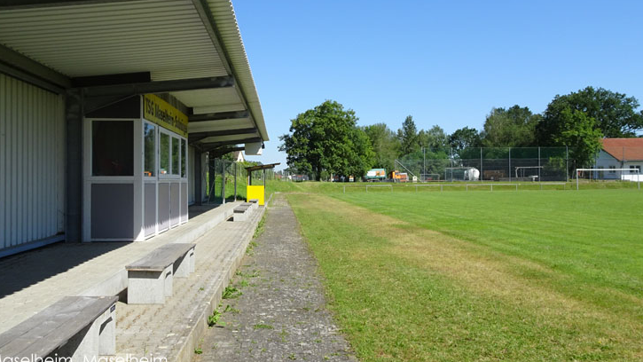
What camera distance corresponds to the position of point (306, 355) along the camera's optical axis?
4332 mm

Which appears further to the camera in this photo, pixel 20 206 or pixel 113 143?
pixel 113 143

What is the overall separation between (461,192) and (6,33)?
128 ft

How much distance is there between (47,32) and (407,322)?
5472 millimetres

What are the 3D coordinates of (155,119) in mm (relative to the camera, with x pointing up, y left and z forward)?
(1248, 3362, 10288)

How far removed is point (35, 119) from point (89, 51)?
1609mm

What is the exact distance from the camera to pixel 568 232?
13.4m

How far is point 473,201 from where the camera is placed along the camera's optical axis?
2845 cm

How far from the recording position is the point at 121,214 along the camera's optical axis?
364 inches

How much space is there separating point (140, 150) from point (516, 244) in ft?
26.2

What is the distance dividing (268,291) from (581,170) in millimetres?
61487

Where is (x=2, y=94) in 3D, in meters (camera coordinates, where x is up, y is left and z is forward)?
(1.22, 4.53, 7.09)

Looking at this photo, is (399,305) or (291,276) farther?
(291,276)

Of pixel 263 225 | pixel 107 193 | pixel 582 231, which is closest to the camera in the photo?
pixel 107 193

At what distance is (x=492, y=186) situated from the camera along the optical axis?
1895 inches

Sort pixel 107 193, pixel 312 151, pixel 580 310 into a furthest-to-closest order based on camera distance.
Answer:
pixel 312 151 > pixel 107 193 > pixel 580 310

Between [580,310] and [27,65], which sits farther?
[27,65]

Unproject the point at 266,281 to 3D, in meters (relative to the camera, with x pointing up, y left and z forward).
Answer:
(-1.46, 0.80, 7.47)

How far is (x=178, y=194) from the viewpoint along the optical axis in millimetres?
12614

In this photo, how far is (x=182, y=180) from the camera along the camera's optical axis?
13.0 metres

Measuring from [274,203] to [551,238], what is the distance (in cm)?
1875

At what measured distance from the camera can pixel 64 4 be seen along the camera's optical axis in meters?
4.79

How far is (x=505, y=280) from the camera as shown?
7.51 metres
